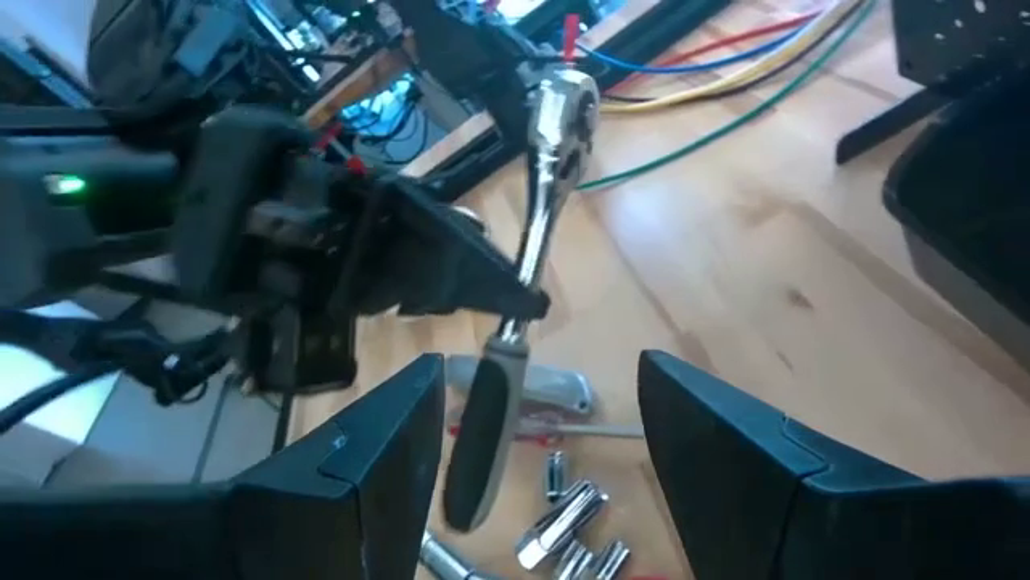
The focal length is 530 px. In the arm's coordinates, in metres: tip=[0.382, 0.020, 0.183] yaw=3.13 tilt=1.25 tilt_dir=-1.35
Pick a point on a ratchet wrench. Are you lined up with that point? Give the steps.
Ratchet wrench: at (523, 274)
Where the gripper would land, going straight down: below the picture
Offset right in the picture: about -0.034 m
Offset up in the picture: about 0.089 m
Picture right, in the arm's axes = (cos(yaw), sin(yaw)) = (cos(3.13), sin(3.13)) = (-1.000, 0.012)
Picture up, in the arm's axes = (-sin(yaw), cos(yaw)) = (-0.012, -1.000)
Move = offset right * picture right + offset up * picture up = -0.034 * (-1.000, 0.012) + 0.089 * (-0.012, -1.000) = (0.033, -0.089) m
Target = tip + move = (0.382, 0.020) + (0.033, -0.089) = (0.415, -0.069) m
Distance to move = sqrt(0.033^2 + (-0.089)^2) = 0.095 m
Lined up (within 0.02 m)? 0.095 >= 0.02, so no
